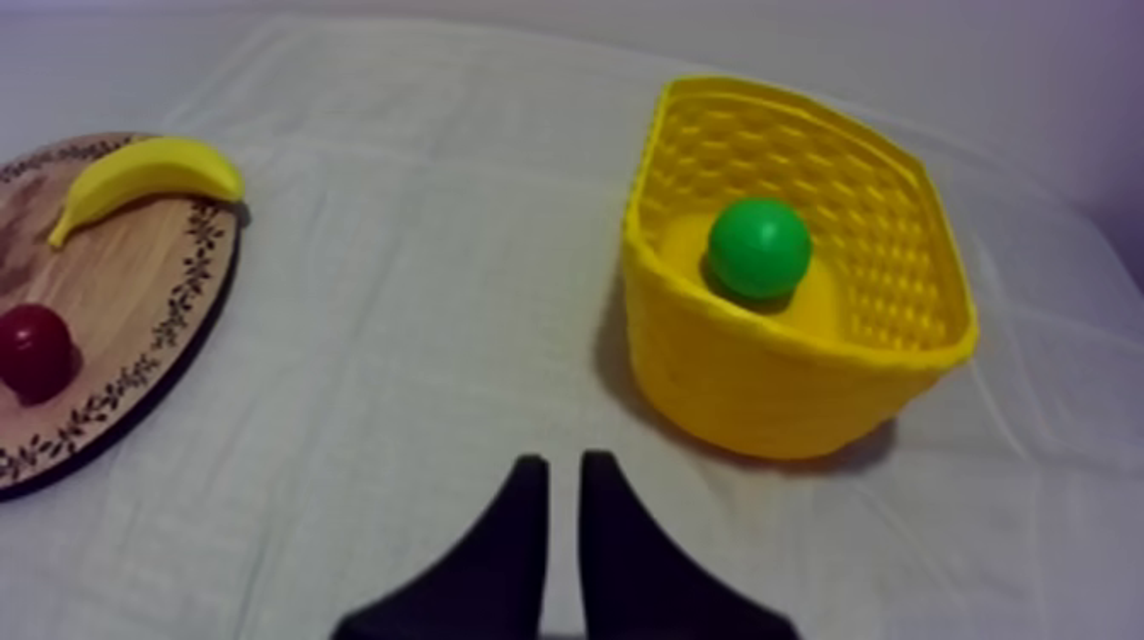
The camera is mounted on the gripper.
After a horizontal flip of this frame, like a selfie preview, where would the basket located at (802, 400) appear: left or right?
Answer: Left
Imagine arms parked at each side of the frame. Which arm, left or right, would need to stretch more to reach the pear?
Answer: Left
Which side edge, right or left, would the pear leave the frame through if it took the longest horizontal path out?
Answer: Left
